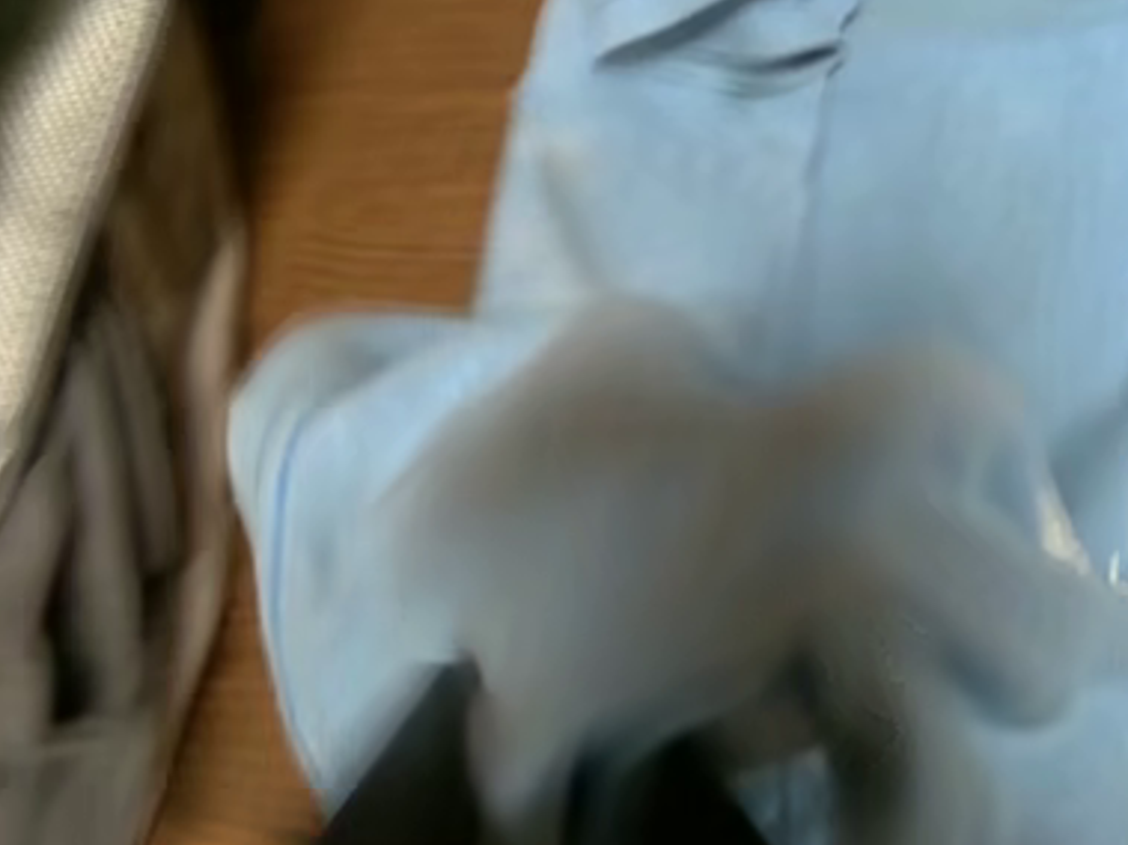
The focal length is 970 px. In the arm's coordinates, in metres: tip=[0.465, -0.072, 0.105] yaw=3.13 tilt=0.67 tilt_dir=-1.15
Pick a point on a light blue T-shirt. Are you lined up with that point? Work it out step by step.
Light blue T-shirt: at (1028, 99)
Spot straight below the gripper: (704, 617)
Offset right in the picture ≈ 0.064 m
Offset up in the picture ≈ 0.100 m
Picture right, in the arm's axes = (cos(yaw), sin(yaw)) = (cos(3.13), sin(3.13)) = (-1.000, 0.012)
Picture up, in the arm's axes = (-sin(yaw), cos(yaw)) = (-0.012, -1.000)
Move = offset right · picture right + offset up · picture up = 0.064 · (-1.000, 0.012) + 0.100 · (-0.012, -1.000) = (-0.065, -0.099) m
Target = tip + move = (0.465, -0.072) + (-0.065, -0.099) = (0.400, -0.171) m
Length of the move = √((-0.065)² + (-0.099)²) = 0.118 m
Lined up (within 0.02 m)? 0.118 ≥ 0.02, so no
